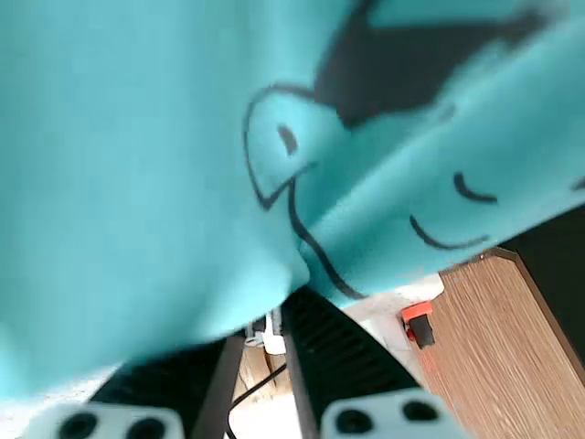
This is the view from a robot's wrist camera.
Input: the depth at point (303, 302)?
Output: Depth: 116 millimeters.
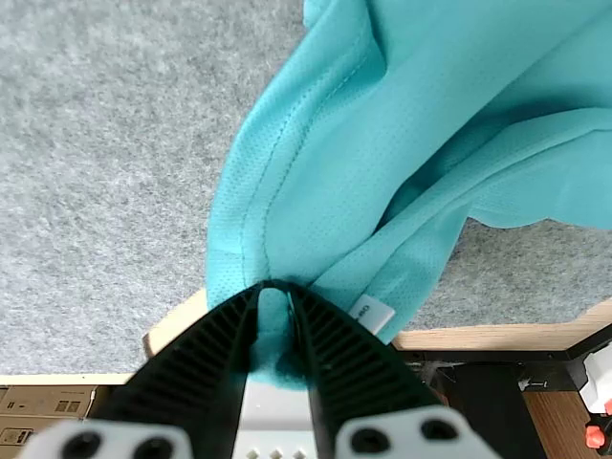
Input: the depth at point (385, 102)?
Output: Depth: 122 millimeters.
